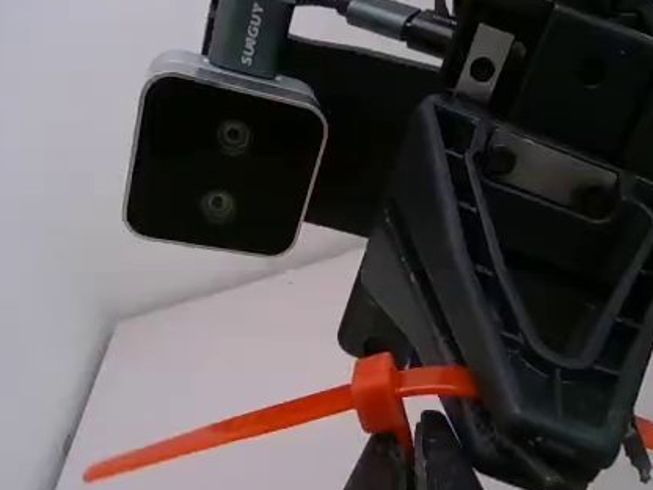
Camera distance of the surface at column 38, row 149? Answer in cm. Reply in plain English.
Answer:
The camera is separated from the surface at column 38, row 149 by 83.7 centimetres.
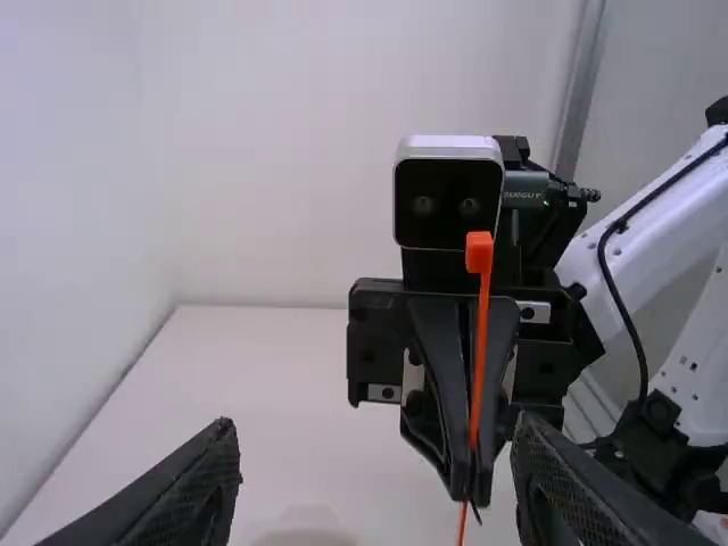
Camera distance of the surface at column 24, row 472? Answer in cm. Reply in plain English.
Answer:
The camera is separated from the surface at column 24, row 472 by 53.8 centimetres.
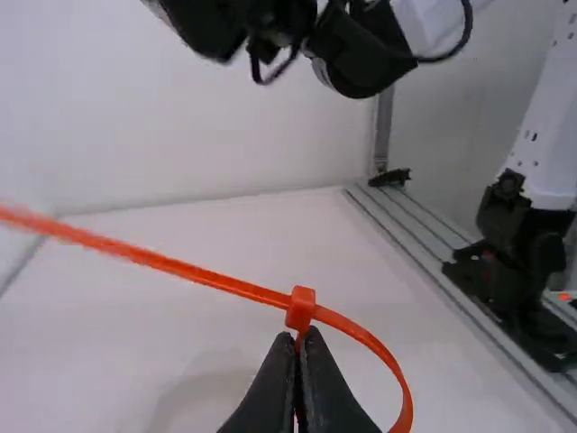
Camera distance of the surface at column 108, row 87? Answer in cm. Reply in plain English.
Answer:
The camera is separated from the surface at column 108, row 87 by 74.1 centimetres.
